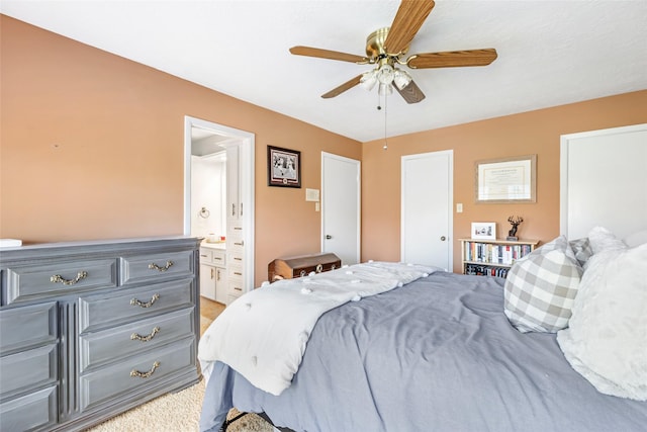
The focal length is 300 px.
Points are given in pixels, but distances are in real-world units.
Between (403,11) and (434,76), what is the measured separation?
1363 millimetres

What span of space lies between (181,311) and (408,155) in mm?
3564

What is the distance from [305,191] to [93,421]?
2857 mm

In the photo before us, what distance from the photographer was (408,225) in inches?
172

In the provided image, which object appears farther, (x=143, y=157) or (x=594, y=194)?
(x=594, y=194)

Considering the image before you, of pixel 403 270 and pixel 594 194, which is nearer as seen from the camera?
pixel 403 270

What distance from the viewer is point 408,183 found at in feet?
14.3

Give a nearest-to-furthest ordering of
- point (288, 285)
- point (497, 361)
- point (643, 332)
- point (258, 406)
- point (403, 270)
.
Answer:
point (643, 332) < point (497, 361) < point (258, 406) < point (288, 285) < point (403, 270)

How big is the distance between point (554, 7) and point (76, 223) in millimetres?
3322

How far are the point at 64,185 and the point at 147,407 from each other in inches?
62.5

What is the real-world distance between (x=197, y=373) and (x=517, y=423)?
2.16 m

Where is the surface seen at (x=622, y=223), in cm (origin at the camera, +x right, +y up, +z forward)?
(300, -7, 296)

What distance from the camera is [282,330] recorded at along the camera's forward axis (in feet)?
4.51

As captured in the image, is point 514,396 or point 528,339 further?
point 528,339

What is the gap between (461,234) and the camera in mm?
3928

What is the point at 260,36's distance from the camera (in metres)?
2.01

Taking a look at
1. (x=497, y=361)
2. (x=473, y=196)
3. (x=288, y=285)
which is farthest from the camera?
(x=473, y=196)

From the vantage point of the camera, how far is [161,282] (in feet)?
6.72

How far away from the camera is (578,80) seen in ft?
8.69

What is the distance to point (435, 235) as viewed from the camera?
4.14 m

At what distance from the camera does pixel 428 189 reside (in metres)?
4.21

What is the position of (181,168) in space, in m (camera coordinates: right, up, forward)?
(-1.25, 0.42, 2.60)

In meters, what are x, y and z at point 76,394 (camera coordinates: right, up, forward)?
(-1.42, -1.02, 1.70)
